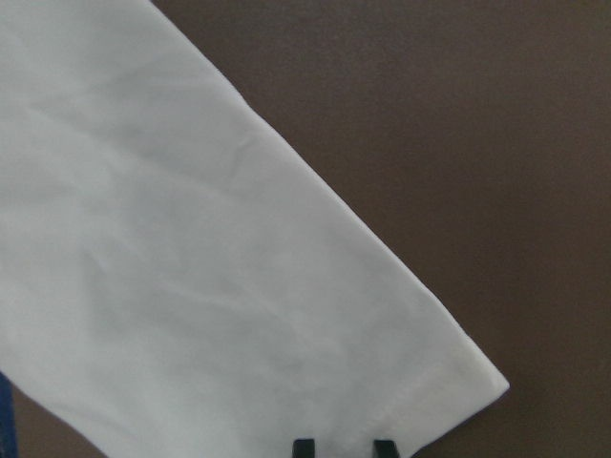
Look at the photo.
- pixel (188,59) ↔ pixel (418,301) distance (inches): 4
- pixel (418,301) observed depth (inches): 6
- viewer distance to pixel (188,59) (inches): 6
